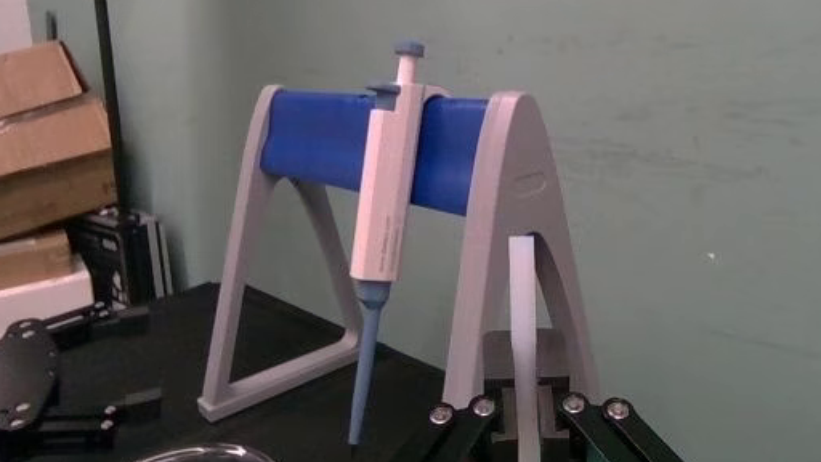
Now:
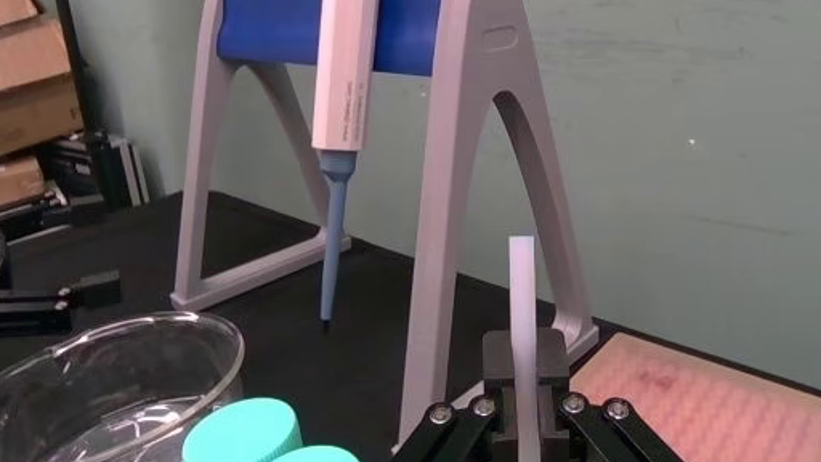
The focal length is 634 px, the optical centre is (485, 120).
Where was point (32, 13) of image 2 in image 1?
[77, 92]
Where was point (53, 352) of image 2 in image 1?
out of view
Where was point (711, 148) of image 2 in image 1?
[730, 264]
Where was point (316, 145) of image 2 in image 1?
[354, 275]
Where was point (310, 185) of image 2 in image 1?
[336, 286]
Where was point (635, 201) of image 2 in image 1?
[655, 312]
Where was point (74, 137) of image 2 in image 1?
[104, 212]
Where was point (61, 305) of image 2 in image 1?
[107, 424]
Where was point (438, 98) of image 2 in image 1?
[471, 239]
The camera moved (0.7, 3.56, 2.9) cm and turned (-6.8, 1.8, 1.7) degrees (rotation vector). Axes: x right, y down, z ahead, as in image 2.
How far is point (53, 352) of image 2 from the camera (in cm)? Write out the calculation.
Same point in image 1: out of view, so can't triangulate
Depth ≈ 25.9 cm
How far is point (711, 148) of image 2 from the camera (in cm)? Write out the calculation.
Same point in image 1: (730, 264)
Lens distortion: small
Corrected for the turn = (730, 264) rotated by (6.8, -1.8, -1.7) degrees = (706, 179)
Disparity in y = 179 - 148 = 31 px
Pixels from centre = 179 - 120 = 59 px
Depth = (focal length × move down - pixels from centre × move ahead) / disparity = (634 × 3.56 - 59 × 2.9) / 31 = (2257.04 - 171.1) / 31 = 2085.94 / 31 = 67.3 cm
